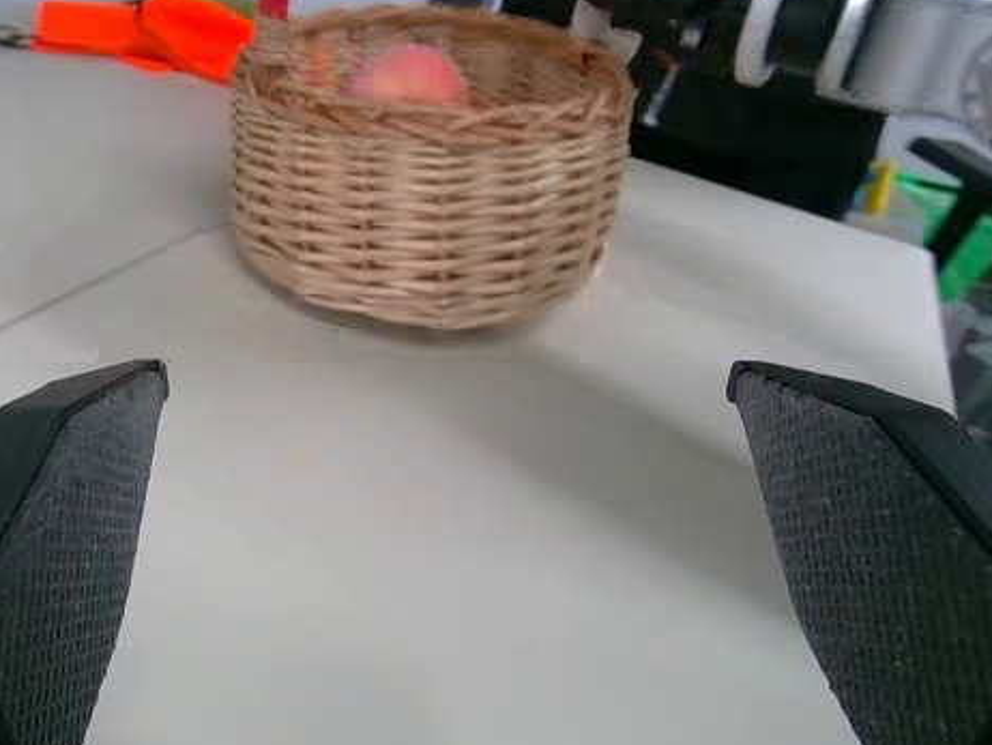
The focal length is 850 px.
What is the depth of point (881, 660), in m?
0.074
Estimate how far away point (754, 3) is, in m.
0.371
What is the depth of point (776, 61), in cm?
38.0
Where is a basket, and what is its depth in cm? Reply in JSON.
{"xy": [447, 220], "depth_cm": 34.5}
